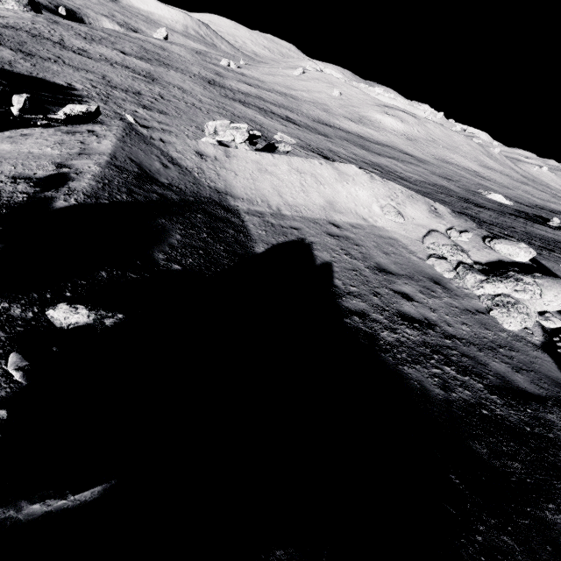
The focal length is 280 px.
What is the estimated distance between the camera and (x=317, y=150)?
4422 cm

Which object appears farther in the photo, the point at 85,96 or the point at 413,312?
the point at 85,96

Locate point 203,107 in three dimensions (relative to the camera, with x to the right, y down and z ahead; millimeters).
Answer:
(-11971, -27021, 43781)

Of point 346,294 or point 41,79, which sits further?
point 41,79

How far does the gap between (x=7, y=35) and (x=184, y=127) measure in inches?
1395

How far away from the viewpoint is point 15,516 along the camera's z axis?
1586 mm

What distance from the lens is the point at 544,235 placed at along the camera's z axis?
33500 millimetres

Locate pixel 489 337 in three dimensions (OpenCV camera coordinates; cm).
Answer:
(499, 135, 669)

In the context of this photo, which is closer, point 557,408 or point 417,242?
point 557,408

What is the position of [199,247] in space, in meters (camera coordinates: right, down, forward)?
(-1.76, -0.71, 6.07)

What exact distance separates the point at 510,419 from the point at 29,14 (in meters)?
108

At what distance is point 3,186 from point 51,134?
15.3 ft

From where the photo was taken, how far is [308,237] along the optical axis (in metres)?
8.86

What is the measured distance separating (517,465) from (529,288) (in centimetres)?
630

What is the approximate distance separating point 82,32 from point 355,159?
7453 centimetres

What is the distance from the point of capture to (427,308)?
277 inches

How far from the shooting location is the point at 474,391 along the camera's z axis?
16.0 ft

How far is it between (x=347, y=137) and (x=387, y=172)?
78.3 ft

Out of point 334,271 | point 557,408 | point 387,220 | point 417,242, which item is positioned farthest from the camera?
point 387,220

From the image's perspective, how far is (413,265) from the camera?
9.15 meters

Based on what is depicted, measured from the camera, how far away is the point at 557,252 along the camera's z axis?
2584cm

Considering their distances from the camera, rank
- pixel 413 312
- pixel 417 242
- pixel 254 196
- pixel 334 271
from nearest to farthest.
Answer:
1. pixel 413 312
2. pixel 334 271
3. pixel 254 196
4. pixel 417 242

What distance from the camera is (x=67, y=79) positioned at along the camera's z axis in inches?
1302
